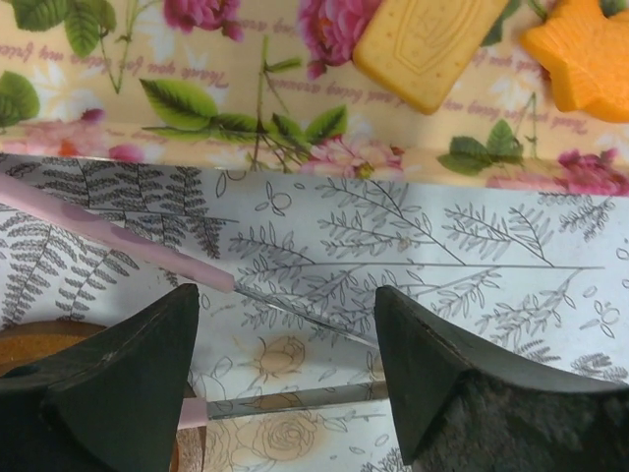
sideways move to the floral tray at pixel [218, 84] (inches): left: 0.9
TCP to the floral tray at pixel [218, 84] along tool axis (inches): 1.9
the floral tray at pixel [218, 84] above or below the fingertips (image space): above
